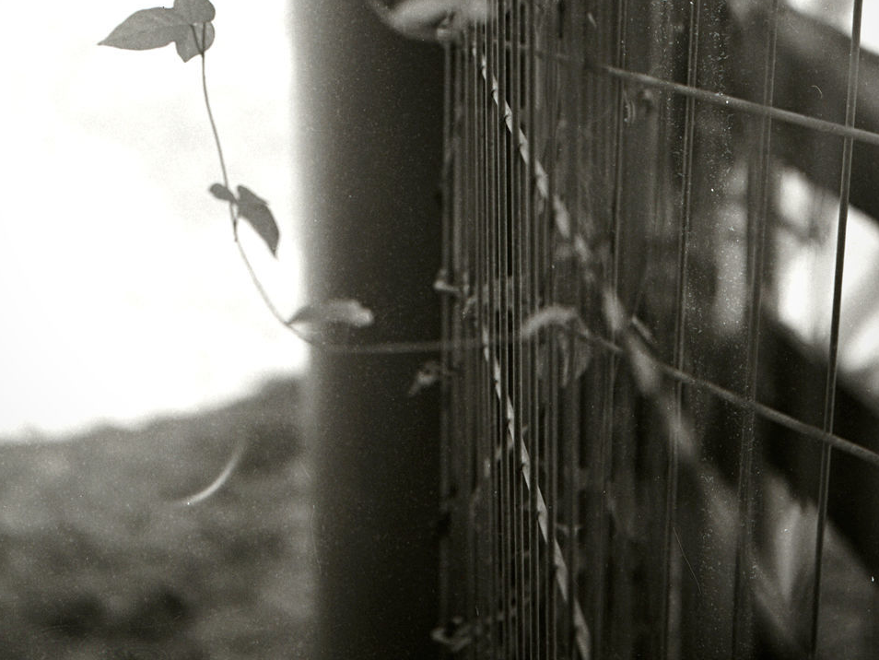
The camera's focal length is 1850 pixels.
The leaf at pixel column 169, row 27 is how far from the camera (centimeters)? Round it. 77 cm
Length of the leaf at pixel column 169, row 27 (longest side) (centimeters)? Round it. 5 cm
